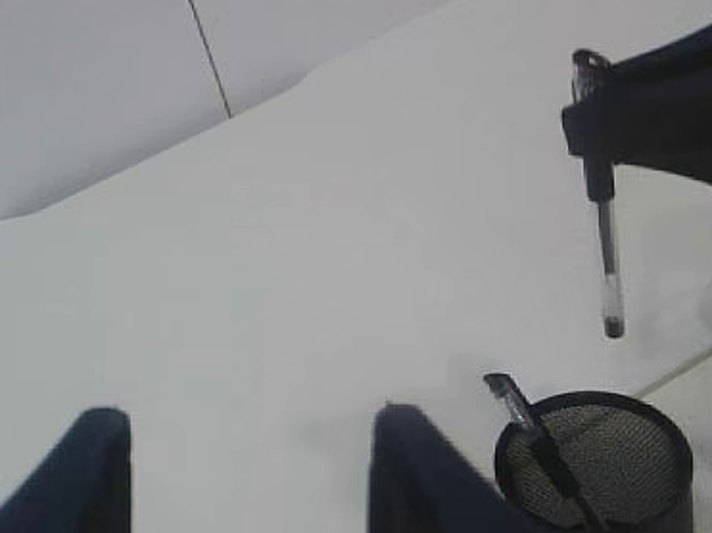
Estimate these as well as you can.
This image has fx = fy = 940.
> Relative move from jaws to the holder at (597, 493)? Give it in centimetres. Answer in a sentence.
The TCP reaches the holder after a tool-frame translation of 16.9 cm right, 20.7 cm down and 27.5 cm forward.
